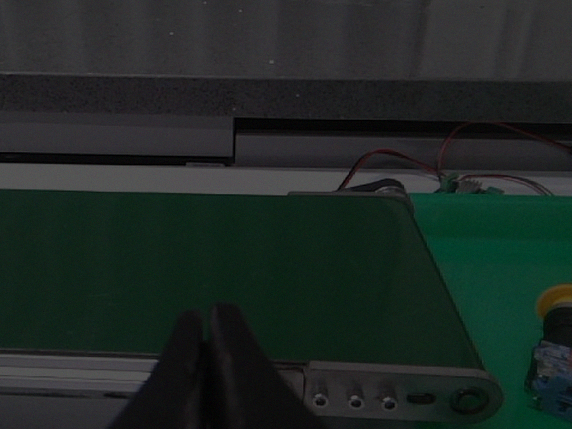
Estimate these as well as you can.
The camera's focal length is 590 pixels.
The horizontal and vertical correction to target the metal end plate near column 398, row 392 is 79 millimetres to the right and 97 millimetres down.
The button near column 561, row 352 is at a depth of 311 millimetres.
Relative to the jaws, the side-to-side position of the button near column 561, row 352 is 183 millimetres to the right.
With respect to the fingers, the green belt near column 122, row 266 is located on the left.
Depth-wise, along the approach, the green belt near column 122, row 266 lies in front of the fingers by 186 millimetres.
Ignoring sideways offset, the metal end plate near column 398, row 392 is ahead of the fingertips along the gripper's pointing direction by 109 millimetres.
